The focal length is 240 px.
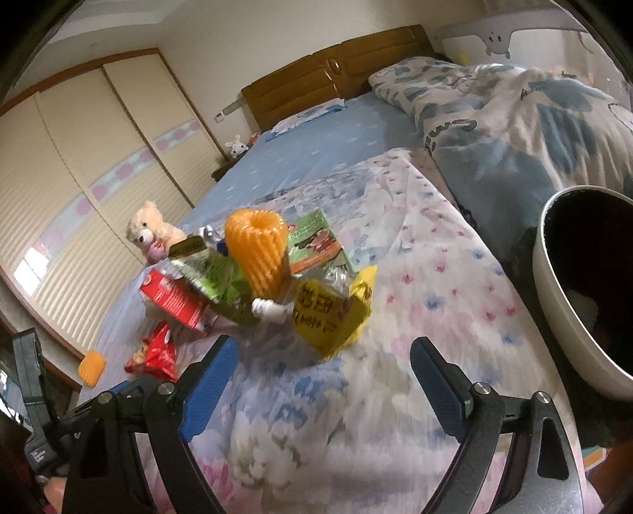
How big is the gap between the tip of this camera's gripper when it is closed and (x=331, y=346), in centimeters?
2.2

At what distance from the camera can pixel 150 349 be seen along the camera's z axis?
0.200m

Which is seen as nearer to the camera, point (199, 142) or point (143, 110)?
point (143, 110)

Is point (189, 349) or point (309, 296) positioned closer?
point (309, 296)

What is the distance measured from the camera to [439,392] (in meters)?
0.075

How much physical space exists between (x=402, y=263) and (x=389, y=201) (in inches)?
4.11

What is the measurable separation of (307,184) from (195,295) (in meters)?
0.278

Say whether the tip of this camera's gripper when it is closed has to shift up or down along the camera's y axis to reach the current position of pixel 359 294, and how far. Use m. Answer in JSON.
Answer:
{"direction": "up", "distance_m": 0.024}

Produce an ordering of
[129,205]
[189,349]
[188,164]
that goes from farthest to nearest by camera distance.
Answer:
1. [188,164]
2. [129,205]
3. [189,349]

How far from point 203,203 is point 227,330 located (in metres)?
1.081

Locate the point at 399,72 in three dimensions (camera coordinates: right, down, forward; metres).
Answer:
(0.571, -1.463, 1.279)

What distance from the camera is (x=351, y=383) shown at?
14.2 cm

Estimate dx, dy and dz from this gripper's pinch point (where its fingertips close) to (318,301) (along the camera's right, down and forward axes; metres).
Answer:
(-0.003, -0.020, 0.008)

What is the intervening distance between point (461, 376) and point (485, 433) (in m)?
0.029

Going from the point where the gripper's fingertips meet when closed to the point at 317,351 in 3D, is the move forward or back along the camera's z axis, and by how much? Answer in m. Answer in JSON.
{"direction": "forward", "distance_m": 0.026}

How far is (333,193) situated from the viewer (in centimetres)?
33.9

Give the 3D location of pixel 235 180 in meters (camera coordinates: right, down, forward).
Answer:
(-0.450, -0.469, 1.147)

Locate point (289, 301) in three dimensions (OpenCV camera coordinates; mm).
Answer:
(-29, 27, 220)

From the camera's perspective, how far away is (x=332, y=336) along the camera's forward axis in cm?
14.3

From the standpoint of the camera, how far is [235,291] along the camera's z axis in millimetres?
190

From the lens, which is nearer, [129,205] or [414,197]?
[414,197]

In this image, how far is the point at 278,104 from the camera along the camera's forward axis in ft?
6.097

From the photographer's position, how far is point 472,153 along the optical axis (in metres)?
0.248

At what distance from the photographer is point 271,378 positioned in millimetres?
170

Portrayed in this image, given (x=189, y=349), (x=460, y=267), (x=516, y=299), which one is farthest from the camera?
(x=189, y=349)

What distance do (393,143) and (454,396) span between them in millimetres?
724
